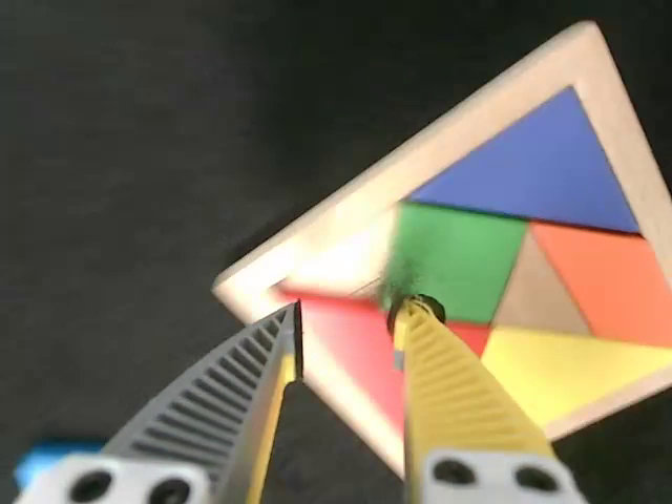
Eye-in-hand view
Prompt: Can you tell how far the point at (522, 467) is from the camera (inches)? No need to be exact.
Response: 3in.

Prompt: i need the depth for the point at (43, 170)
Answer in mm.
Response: 122mm.

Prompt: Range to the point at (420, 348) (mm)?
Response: 109mm.

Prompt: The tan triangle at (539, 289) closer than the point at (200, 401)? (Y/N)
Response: N.

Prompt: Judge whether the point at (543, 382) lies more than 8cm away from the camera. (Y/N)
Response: Y.

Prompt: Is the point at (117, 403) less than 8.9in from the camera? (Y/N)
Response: Y.

